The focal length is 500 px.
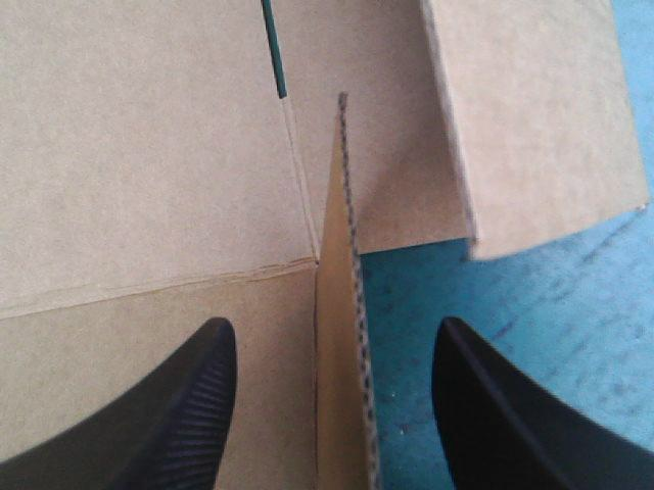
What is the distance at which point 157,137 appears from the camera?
0.645ft

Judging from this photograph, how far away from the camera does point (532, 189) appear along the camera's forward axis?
0.266ft

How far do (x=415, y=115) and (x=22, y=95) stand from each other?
161 mm

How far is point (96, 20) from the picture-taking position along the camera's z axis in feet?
0.666

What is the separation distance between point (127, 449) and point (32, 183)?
0.580ft

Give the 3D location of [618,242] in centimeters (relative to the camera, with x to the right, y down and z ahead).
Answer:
(9.2, 0.7, 16.0)

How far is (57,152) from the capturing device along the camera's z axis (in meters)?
0.207

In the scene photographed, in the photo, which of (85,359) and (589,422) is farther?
(85,359)

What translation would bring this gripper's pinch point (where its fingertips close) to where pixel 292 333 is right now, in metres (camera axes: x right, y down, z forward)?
(-0.013, 0.008, 0.060)

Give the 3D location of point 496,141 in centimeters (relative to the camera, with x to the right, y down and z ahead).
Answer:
(2.6, -1.2, 7.6)

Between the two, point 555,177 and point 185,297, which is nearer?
point 555,177

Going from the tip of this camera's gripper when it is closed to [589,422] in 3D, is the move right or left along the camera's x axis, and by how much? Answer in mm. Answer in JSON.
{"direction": "right", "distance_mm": 39}

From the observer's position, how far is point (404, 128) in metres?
0.174

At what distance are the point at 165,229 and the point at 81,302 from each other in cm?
4.7

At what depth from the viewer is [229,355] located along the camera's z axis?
114mm

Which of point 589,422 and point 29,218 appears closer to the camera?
point 589,422

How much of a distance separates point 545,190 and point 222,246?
13.1cm

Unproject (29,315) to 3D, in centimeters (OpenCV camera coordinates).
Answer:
(-12.2, 3.9, 20.9)

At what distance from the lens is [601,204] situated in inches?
3.99

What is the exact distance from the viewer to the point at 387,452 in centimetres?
17.7

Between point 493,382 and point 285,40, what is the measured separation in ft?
0.462

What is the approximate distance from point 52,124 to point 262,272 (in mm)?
108

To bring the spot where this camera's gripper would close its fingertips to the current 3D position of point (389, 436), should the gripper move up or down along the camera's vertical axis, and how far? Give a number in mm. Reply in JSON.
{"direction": "down", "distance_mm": 43}

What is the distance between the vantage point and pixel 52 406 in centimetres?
20.3

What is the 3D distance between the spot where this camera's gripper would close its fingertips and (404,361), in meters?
0.062
